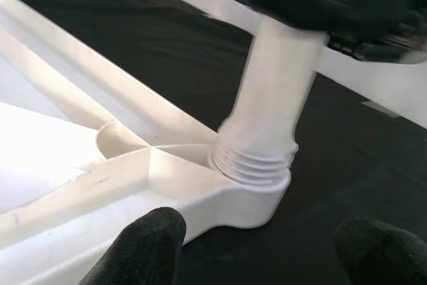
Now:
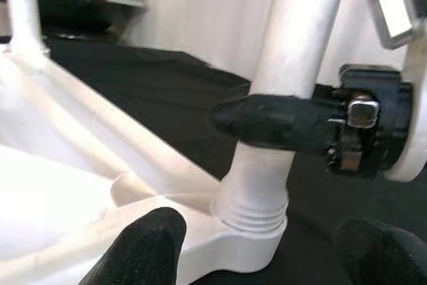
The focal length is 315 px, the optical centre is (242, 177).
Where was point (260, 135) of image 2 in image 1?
moved
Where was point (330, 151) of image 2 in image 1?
moved
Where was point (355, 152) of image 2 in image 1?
moved
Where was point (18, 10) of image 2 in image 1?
out of view
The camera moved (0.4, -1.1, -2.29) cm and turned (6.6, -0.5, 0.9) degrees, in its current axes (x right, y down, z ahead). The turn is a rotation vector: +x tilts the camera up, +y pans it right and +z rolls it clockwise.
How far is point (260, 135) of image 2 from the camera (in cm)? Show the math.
In image 1: it moved, so can't triangulate
Depth by eye ≈ 16.6 cm
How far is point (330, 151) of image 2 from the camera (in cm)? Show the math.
In image 1: it moved, so can't triangulate
Depth by eye ≈ 17.0 cm
